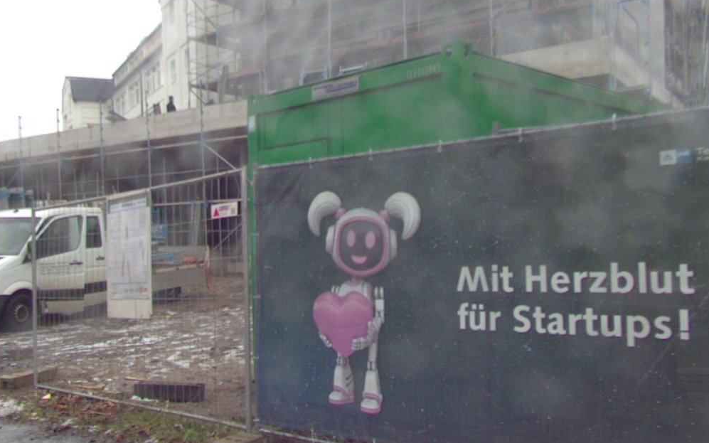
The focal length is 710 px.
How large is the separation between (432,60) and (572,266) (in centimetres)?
218

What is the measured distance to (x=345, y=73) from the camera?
5.99 m

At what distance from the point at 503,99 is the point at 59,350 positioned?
7.72 metres

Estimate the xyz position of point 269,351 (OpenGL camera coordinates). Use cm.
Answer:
(-115, -170, -946)

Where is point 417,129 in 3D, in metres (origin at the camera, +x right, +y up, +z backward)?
(0.47, 0.67, -5.45)

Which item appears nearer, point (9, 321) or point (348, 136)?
point (348, 136)

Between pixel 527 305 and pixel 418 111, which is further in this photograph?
pixel 418 111

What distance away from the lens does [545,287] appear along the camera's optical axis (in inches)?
149

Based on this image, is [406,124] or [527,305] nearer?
[527,305]

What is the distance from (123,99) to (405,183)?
2962 inches

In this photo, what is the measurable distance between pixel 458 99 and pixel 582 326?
212 centimetres

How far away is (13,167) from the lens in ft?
108

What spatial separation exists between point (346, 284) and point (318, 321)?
0.29 m

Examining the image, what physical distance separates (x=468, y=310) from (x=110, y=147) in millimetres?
25926

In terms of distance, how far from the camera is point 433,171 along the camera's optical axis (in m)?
4.23

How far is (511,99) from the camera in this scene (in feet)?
18.7

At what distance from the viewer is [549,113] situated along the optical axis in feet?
20.1

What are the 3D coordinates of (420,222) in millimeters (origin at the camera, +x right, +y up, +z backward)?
(382, -11, -4224)

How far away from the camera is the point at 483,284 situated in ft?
13.1

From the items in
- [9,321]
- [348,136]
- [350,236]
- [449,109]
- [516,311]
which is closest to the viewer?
[516,311]

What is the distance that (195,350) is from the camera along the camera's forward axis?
976 centimetres

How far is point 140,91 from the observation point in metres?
68.6

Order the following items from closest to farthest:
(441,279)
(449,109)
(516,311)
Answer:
(516,311) < (441,279) < (449,109)
